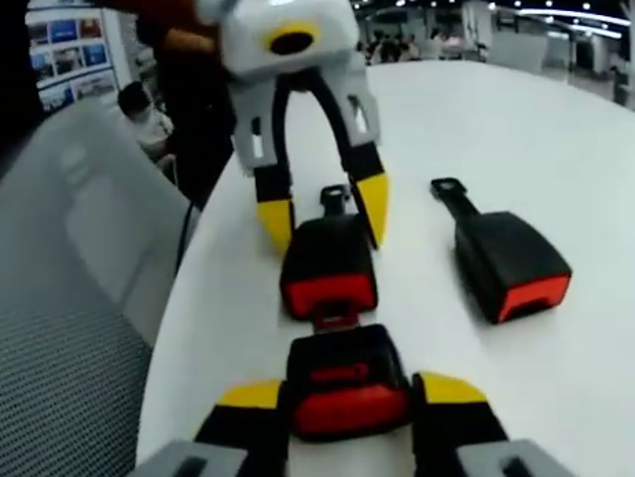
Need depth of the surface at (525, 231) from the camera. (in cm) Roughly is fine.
14 cm from the camera.
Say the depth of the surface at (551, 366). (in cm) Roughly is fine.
About 10 cm from the camera.
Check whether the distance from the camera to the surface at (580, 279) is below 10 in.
yes
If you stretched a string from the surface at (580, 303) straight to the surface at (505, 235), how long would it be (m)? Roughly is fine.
Around 0.07 m, point to point.
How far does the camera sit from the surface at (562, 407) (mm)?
Close to 78 mm.
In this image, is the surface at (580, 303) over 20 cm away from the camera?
no
